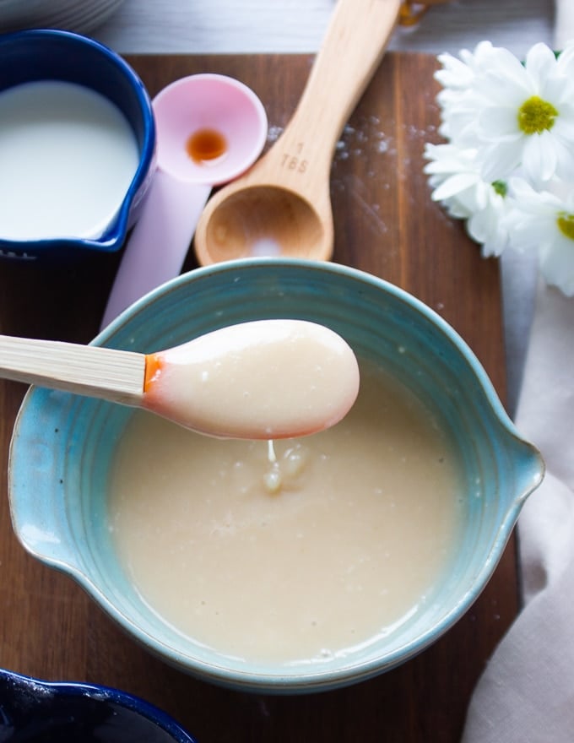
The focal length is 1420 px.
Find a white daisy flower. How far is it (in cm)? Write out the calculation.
Position in the image: (468, 194)
Opposite edges: (434, 144), (504, 247)
Size in pixels = √((504 - 434)² + (247 - 144)²) = 125 px
Actual size ≈ 4.3 cm
Depth = focal length · actual size / size in pixels = 1420 · 4.3 / 125 = 48.8 cm
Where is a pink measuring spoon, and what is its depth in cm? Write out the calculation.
Position in the image: (187, 175)
Opposite edges: (104, 327), (233, 78)
Size in pixels = √((233 - 104)² + (327 - 78)²) = 280 px
Actual size ≈ 10.0 cm
Depth = focal length · actual size / size in pixels = 1420 · 10.0 / 280 = 50.7 cm
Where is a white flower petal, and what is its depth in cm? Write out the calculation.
Position in the image: (539, 157)
Opposite edges: (538, 182), (542, 132)
Size in pixels = √((542 - 538)² + (182 - 132)²) = 50 px
Actual size ≈ 1.6 cm
Depth = focal length · actual size / size in pixels = 1420 · 1.6 / 50 = 45.4 cm
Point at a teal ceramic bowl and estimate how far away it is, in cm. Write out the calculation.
Position in the image: (372, 330)
Opposite edges: (9, 482), (511, 427)
Size in pixels = √((511 - 9)² + (482 - 427)²) = 505 px
Actual size ≈ 16.2 cm
Depth = focal length · actual size / size in pixels = 1420 · 16.2 / 505 = 45.6 cm
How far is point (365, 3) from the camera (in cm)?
50.9
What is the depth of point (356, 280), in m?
0.460
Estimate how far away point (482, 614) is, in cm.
47.7
